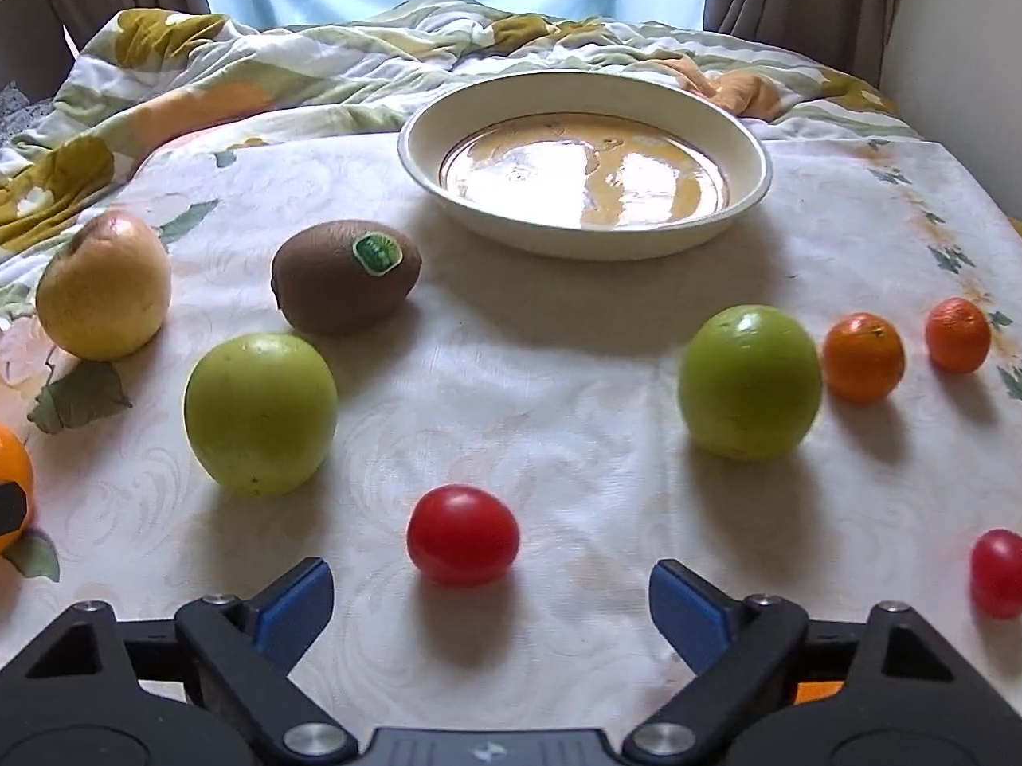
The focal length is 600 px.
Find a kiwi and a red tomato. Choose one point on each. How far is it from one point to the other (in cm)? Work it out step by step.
Kiwi: pixel (347, 278), depth ~ 22.2 cm
Red tomato: pixel (464, 533), depth ~ 16.5 cm
Offset across the image ~ 10.0 cm
Depth offset = 22.2 - 16.5 = 5.7 cm
Straight-line distance = sqrt(offset across the image**2 + depth offset**2) = sqrt(10.0**2 + 5.7**2) = 11.5 cm
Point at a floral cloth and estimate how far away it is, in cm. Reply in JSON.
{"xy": [561, 446], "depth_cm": 20.7}
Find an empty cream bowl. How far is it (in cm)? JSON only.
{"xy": [586, 165], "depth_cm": 31.3}
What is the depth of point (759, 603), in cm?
9.2
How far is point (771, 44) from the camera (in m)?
1.099
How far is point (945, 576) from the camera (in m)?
0.163
